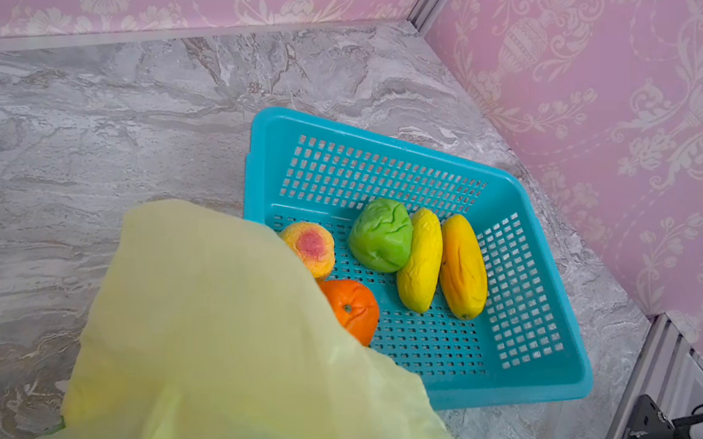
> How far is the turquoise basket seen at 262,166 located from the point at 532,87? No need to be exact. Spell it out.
Sixty-three centimetres.
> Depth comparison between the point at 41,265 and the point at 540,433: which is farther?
The point at 540,433.
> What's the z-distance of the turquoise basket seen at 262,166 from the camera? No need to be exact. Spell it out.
Thirty-six centimetres.
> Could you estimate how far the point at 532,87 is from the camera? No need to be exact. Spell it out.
Seventy-eight centimetres.
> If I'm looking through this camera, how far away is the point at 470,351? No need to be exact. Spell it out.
Forty-nine centimetres.
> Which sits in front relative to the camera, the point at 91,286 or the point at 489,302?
The point at 91,286.
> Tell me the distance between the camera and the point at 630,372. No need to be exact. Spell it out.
Sixty-one centimetres.
